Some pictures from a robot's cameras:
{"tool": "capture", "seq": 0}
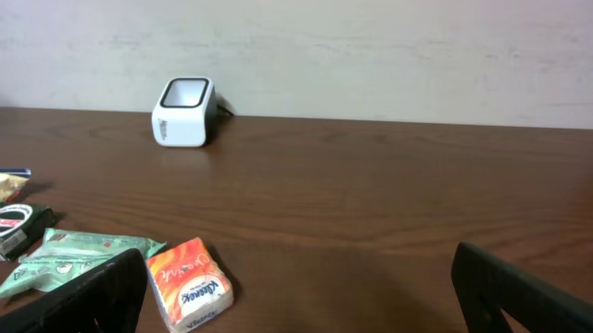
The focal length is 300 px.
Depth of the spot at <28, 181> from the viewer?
Maybe 0.422 metres.
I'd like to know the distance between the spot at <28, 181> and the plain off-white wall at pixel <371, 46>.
About 0.575 metres, straight-line.
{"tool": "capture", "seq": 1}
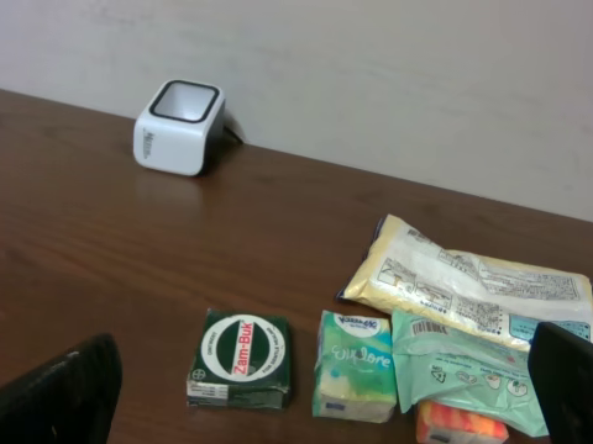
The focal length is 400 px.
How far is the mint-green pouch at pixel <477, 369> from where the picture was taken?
Close to 0.240 metres.
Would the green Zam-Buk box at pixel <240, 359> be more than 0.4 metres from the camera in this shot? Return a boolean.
False
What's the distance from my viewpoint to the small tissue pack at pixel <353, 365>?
That's 0.261 metres.
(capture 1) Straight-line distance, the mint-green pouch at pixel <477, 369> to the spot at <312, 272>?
About 0.179 metres.
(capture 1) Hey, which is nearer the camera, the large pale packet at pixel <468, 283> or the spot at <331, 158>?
The large pale packet at pixel <468, 283>, it seems.
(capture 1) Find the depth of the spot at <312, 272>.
That's 0.384 metres.
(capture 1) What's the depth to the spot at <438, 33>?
0.502 metres.
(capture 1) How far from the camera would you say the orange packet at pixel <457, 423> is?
Approximately 0.232 metres.
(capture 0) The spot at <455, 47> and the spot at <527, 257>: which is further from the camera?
My answer is the spot at <455, 47>.
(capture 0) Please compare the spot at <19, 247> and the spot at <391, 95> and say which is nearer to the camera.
The nearer one is the spot at <19, 247>.
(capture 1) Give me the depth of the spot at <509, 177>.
0.573 metres, roughly.
